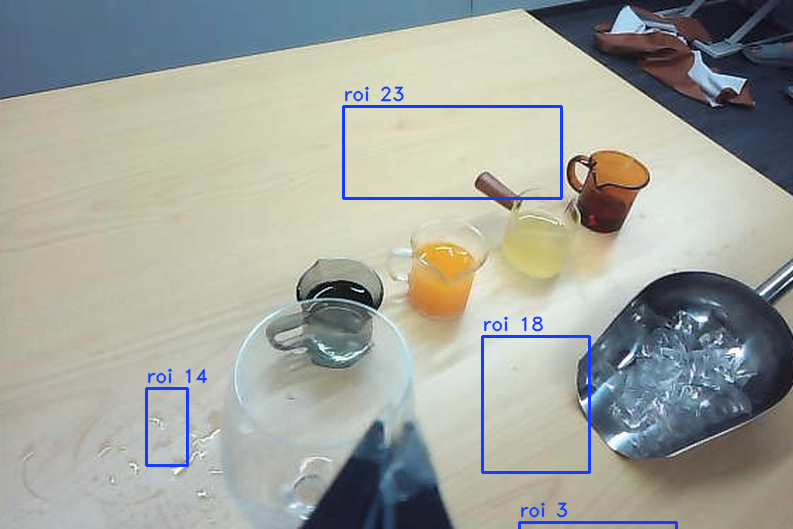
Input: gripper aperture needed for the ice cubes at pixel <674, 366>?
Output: 110 mm
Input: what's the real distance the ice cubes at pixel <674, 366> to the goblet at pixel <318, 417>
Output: 258 mm
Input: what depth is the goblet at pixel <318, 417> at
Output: 433 mm
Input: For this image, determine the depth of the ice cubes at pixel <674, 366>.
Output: 472 mm
